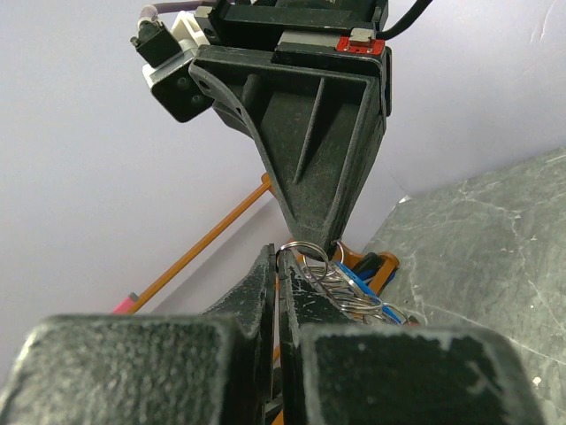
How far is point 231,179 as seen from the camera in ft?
2.531

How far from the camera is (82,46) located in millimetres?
675

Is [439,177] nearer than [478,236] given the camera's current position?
No

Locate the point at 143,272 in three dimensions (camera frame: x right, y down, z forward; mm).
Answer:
(-261, 108, 650)

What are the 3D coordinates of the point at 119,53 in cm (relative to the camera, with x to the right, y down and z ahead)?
(-33.5, -33.2, 70.6)

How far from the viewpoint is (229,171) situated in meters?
0.773

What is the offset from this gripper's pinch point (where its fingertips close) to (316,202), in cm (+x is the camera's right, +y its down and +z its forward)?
(1.4, -2.4, 0.4)

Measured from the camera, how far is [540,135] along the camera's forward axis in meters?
0.680

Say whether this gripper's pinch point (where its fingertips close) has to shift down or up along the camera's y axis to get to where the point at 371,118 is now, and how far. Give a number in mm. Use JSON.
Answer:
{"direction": "up", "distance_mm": 63}

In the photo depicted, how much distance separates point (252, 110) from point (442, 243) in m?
0.580

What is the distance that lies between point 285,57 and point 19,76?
0.681 metres

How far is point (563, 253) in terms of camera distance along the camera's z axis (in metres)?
0.430

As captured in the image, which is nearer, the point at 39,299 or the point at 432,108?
the point at 39,299

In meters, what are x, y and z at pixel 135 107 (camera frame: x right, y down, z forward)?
(-0.299, -0.219, 0.703)

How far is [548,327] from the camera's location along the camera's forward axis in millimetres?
367

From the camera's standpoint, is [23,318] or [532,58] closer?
[23,318]

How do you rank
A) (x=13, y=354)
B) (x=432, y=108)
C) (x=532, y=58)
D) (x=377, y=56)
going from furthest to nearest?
(x=432, y=108) → (x=532, y=58) → (x=13, y=354) → (x=377, y=56)

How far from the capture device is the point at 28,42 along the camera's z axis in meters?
0.633

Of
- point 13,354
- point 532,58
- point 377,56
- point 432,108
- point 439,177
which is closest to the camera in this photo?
point 377,56

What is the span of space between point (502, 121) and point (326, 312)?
2.621 ft

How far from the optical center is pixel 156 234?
26.58 inches

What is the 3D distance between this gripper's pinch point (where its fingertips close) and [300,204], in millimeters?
25

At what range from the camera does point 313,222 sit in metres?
0.151

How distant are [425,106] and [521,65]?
0.202 m

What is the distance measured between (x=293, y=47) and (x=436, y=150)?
2.611 ft

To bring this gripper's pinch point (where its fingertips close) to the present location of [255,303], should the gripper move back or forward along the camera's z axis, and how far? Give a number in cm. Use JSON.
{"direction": "back", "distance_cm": 6.2}

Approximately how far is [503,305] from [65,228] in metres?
0.690
